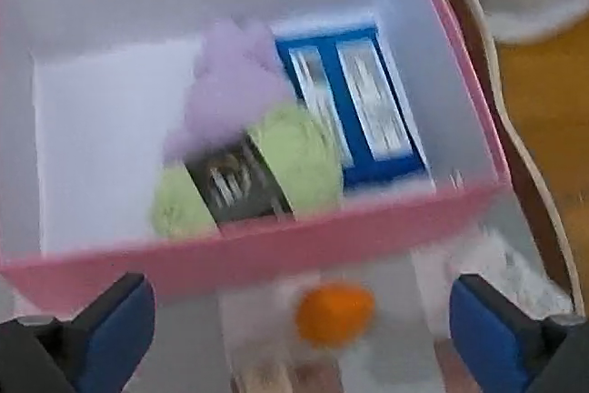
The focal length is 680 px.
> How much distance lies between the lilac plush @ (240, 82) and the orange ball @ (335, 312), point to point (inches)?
6.5 inches
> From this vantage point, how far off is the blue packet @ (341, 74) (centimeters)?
48.4 centimeters
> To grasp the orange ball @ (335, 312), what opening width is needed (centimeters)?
4.7 centimeters
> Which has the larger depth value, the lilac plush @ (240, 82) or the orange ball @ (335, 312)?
The lilac plush
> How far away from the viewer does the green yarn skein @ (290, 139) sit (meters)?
0.393 meters
